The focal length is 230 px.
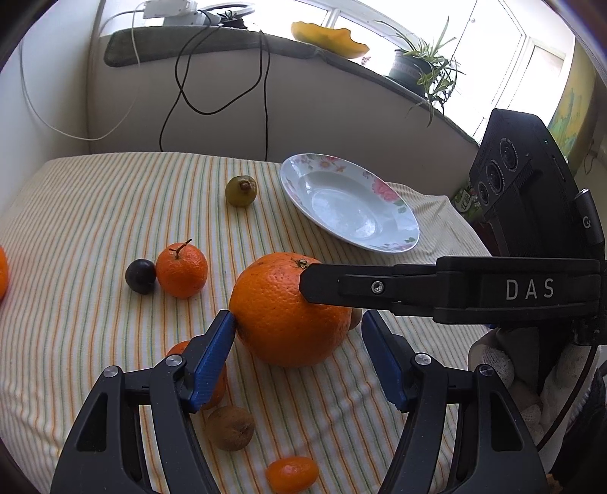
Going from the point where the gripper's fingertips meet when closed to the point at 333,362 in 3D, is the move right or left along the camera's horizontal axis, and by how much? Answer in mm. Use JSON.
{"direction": "right", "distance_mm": 24}

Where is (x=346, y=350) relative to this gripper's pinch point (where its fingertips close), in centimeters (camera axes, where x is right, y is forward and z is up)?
(3.5, 2.8, -3.6)

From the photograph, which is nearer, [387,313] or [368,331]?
[368,331]

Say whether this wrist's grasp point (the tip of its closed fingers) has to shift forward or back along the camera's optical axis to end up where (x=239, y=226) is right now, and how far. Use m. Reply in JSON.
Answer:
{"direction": "forward", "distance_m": 0.081}

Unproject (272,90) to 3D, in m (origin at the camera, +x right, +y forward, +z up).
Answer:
(-0.052, 0.378, 0.320)

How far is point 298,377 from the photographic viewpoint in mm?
136

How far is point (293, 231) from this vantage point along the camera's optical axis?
0.230m

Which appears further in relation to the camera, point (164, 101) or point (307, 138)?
point (307, 138)

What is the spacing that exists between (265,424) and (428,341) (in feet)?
0.530

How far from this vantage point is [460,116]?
1261 millimetres

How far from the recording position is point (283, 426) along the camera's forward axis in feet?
0.363

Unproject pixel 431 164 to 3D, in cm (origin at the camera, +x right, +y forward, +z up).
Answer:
(42.2, 62.0, 28.1)

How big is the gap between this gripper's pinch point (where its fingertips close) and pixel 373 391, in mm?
85

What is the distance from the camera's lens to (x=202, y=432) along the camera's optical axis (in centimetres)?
9.4

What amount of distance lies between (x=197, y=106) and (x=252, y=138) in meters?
0.141

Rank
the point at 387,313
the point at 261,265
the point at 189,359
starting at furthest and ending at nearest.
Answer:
the point at 387,313, the point at 261,265, the point at 189,359

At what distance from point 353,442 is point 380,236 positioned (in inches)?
8.19

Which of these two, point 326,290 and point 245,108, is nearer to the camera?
point 326,290

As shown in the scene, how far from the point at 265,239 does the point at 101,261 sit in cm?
14.9

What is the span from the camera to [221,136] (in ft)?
1.400

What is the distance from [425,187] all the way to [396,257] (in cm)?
59.1

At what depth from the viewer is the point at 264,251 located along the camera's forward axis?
20.1 cm

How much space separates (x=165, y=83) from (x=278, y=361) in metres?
0.478

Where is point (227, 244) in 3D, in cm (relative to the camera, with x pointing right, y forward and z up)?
(-6.1, 19.4, 0.8)

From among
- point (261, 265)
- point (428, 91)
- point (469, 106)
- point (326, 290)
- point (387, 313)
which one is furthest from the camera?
point (469, 106)

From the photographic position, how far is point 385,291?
3.20 inches

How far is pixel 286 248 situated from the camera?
0.213 meters
